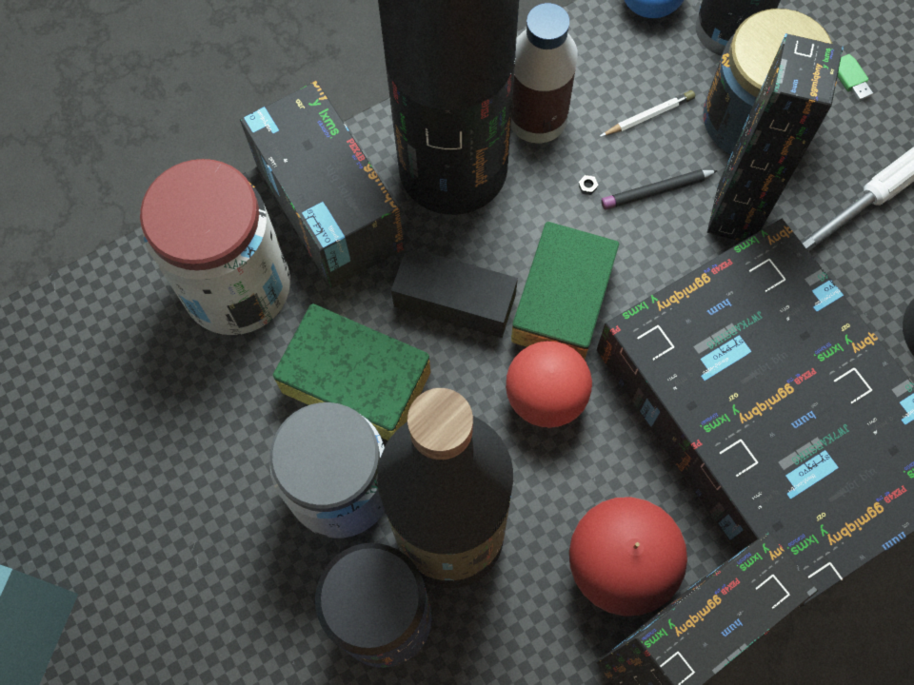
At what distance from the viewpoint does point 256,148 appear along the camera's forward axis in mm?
825

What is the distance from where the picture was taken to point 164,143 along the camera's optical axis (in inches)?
65.09

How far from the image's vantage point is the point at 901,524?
733 millimetres

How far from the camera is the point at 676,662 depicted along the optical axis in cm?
57.6

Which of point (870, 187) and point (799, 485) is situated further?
point (870, 187)

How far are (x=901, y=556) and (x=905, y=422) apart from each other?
2.505 ft

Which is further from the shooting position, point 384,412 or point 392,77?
point 384,412

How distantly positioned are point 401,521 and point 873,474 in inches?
13.37

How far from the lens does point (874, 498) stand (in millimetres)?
739

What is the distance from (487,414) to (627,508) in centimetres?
13.9

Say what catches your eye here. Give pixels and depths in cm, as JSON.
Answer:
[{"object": "plug", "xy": [853, 78], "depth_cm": 90.8}, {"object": "box", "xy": [775, 135], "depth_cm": 72.4}]

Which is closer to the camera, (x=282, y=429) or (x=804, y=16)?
(x=282, y=429)

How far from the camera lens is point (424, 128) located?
76.3cm

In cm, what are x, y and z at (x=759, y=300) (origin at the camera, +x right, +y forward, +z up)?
(21.4, 78.8, 3.0)

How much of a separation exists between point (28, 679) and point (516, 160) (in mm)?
523

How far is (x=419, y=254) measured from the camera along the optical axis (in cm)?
83.1

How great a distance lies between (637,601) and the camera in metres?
0.720

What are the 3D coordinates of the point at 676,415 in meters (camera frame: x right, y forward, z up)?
(0.150, 0.760, -0.050)
